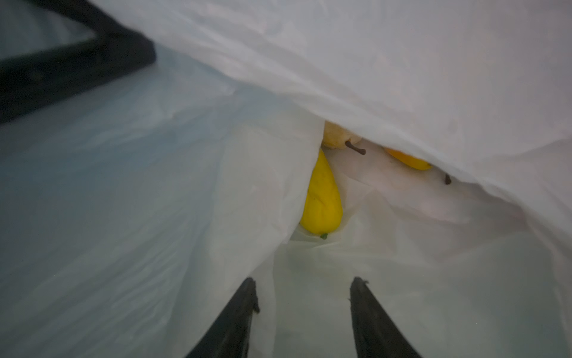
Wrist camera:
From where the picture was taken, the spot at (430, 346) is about 139 millimetres away.
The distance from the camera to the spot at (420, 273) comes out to 164 millimetres.
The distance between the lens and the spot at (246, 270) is 177 millimetres.
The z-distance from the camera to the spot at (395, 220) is 192 millimetres.
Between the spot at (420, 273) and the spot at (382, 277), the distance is 30 millimetres.
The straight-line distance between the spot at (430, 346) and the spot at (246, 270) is 146 millimetres.
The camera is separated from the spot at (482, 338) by 137 millimetres.
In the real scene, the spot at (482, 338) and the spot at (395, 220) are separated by 91 millimetres, point to point.
